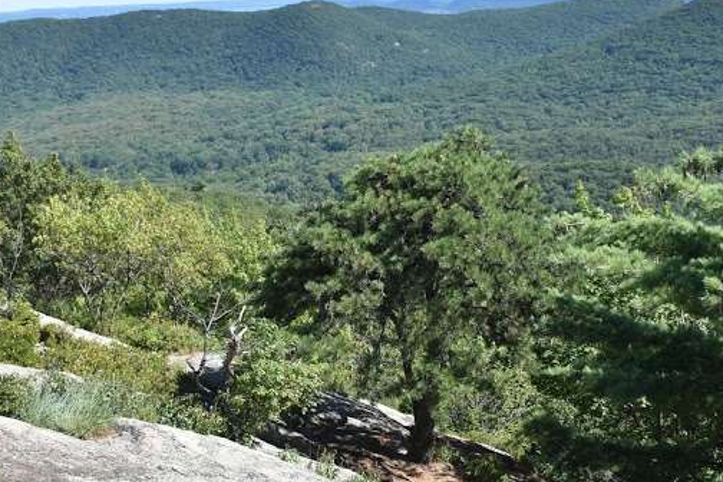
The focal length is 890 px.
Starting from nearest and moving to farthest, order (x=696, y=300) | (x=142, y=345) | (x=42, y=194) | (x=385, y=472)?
(x=696, y=300), (x=385, y=472), (x=142, y=345), (x=42, y=194)

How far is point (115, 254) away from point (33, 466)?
27648 mm

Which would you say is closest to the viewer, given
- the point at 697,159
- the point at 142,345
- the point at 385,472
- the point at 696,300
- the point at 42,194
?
the point at 696,300

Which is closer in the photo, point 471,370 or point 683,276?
point 683,276

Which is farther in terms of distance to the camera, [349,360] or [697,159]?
[349,360]

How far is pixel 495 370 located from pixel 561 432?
2.91 meters

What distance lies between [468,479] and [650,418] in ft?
16.4

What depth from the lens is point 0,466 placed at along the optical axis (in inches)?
404

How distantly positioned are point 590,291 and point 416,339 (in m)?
3.87

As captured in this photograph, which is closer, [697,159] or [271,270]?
[697,159]

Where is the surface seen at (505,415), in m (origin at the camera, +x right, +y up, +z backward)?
(4.05, -4.90, -24.63)

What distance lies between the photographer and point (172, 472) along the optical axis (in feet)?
38.3

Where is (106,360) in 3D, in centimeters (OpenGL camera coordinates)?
(-597, -282, -2061)

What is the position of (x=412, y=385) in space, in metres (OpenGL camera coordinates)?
(1.12, -3.18, -19.29)

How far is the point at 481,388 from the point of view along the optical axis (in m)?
18.9

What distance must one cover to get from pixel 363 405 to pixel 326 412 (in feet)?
6.16

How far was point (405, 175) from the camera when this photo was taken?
2031cm

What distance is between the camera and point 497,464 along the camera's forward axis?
20.6 m

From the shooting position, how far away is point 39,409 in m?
13.1

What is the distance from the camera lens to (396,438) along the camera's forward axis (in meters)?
23.2

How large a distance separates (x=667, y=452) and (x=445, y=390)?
4963 mm

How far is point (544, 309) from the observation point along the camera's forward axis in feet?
61.4

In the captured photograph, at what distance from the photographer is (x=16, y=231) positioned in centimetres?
4873
